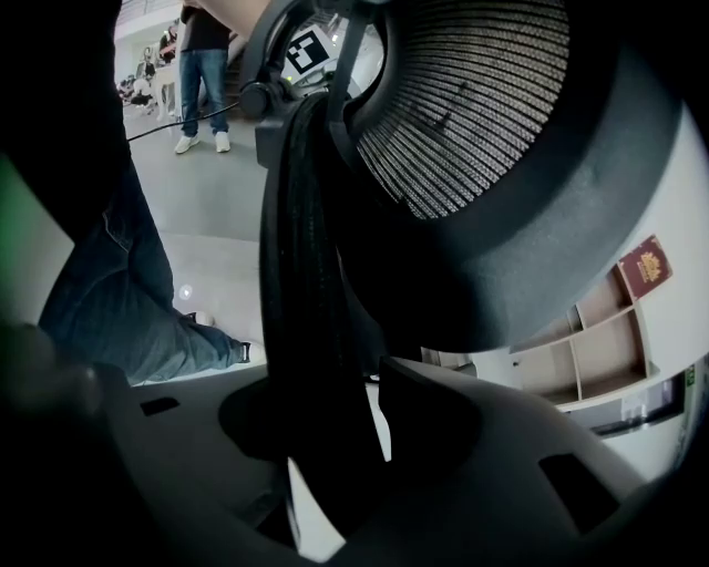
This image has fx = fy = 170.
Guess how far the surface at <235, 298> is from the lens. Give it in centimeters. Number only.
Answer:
90.3
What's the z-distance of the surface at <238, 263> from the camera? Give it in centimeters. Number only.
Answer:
94.9
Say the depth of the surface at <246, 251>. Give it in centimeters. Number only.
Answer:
98.1
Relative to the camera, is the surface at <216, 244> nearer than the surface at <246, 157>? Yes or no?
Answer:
yes
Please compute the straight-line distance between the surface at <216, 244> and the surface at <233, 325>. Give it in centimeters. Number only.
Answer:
51.3
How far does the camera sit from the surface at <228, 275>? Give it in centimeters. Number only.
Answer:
91.1
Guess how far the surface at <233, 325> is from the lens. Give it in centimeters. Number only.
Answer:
85.4
